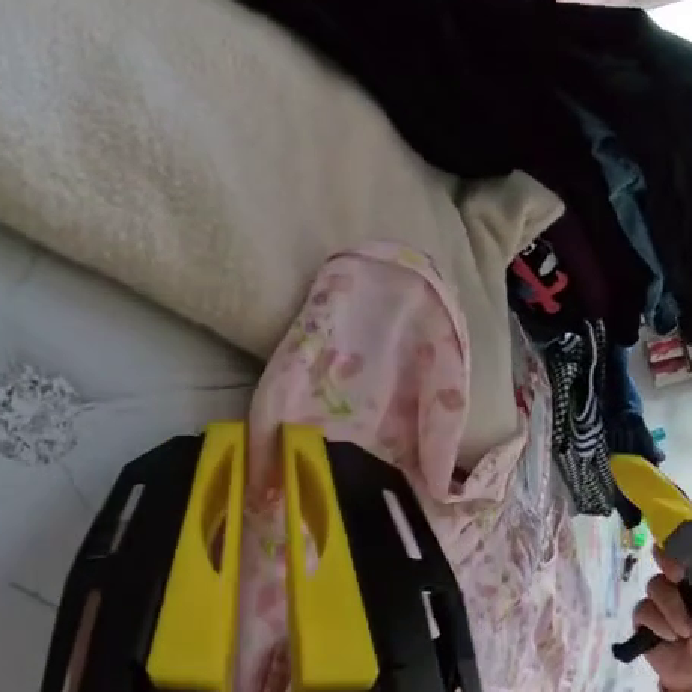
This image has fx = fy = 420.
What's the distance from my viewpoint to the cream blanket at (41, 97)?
5 inches

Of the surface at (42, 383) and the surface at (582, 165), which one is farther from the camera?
The surface at (582, 165)

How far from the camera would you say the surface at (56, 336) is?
5 inches

